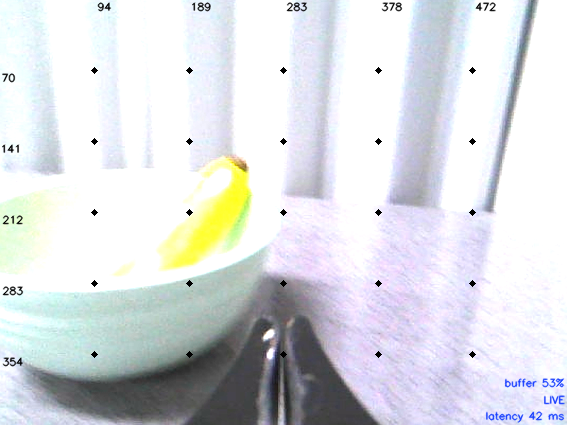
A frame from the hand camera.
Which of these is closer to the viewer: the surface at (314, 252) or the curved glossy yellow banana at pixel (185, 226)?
I'd say the curved glossy yellow banana at pixel (185, 226).
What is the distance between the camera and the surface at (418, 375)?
Its depth is about 33.9 cm.
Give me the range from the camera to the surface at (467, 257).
About 51.6 cm from the camera.
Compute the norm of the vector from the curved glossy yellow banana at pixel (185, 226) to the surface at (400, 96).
It's about 37.2 cm.
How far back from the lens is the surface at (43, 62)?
The depth is 72.0 cm.
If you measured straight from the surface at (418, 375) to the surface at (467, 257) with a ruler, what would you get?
Just about 21.0 cm.
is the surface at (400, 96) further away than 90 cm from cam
no
